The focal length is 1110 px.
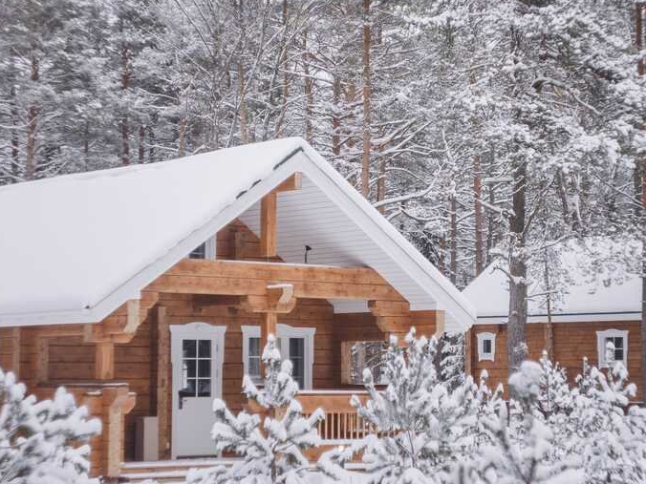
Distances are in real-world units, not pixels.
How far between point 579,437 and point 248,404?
211 inches

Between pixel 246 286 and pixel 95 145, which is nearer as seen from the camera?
pixel 246 286

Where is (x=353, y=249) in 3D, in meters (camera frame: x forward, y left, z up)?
(18.74, -0.51, -0.13)

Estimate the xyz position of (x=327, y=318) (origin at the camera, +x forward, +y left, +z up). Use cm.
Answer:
(2149, -9, -148)

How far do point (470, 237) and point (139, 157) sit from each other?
45.3ft

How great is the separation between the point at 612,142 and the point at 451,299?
5734mm

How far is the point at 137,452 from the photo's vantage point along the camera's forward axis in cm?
1840

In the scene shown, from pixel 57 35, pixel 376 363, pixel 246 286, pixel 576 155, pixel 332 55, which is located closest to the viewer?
pixel 246 286

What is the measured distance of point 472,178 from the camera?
36890 mm

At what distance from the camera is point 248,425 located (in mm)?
12627

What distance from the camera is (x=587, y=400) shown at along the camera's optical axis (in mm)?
17135

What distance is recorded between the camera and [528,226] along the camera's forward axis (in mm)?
24634

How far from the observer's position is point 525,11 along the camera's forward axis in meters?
23.9

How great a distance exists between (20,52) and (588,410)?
2527 centimetres

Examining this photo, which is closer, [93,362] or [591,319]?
[93,362]

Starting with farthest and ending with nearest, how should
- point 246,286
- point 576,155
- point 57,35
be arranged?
point 57,35, point 576,155, point 246,286

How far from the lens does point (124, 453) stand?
61.0ft

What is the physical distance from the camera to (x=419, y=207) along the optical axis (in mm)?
34025

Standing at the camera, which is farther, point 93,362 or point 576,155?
point 576,155

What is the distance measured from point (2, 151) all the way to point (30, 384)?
74.3ft

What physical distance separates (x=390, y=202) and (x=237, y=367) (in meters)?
8.93

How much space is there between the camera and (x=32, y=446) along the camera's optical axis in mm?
7168

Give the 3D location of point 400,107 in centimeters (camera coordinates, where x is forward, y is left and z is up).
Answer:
(3139, -222, 384)
